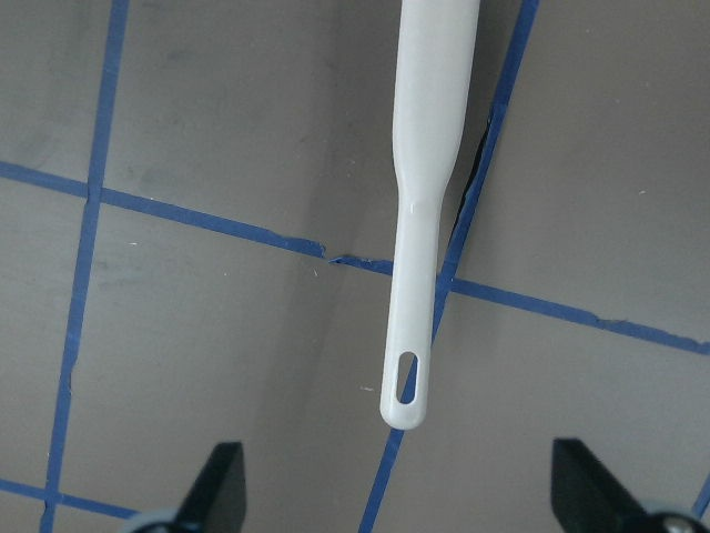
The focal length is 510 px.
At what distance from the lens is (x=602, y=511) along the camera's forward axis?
0.116 m

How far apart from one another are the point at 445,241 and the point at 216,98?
0.564 ft

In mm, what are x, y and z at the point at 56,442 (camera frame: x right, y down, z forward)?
(-228, 134, 381)

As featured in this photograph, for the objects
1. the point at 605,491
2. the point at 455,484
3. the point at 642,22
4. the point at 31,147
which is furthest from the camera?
the point at 455,484

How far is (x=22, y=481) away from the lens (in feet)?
1.277

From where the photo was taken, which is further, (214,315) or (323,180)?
(214,315)

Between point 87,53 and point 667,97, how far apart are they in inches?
14.15

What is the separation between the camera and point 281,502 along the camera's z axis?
390 millimetres

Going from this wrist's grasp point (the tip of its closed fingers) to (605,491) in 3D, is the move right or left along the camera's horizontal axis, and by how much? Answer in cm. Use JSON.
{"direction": "right", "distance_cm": 4.5}

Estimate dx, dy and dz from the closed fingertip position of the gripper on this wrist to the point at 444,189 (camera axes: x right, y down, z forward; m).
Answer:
(0.034, -0.100, 0.118)

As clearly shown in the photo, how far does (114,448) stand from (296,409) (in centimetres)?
14.1

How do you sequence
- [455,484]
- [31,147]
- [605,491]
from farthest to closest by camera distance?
[455,484] > [31,147] > [605,491]

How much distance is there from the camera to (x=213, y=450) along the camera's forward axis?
38.1cm

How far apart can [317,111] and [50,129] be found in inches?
6.75

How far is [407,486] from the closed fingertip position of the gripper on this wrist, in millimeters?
251

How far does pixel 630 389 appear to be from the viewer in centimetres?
36.3

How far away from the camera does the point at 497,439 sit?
37.4 cm

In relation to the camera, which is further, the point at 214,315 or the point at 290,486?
the point at 290,486

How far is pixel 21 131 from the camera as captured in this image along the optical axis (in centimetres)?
32.7

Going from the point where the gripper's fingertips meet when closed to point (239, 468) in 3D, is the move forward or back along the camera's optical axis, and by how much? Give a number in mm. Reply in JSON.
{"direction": "back", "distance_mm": 21}

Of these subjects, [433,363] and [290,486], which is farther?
[290,486]

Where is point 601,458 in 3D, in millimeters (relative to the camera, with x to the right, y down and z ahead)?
(177, 143, 376)

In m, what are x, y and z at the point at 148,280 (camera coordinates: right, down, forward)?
(-0.145, 0.012, 0.350)

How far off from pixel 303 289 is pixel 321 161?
8.7 centimetres

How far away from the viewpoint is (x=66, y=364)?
365mm

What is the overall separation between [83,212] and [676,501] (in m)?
0.473

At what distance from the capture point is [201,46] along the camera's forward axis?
12.34 inches
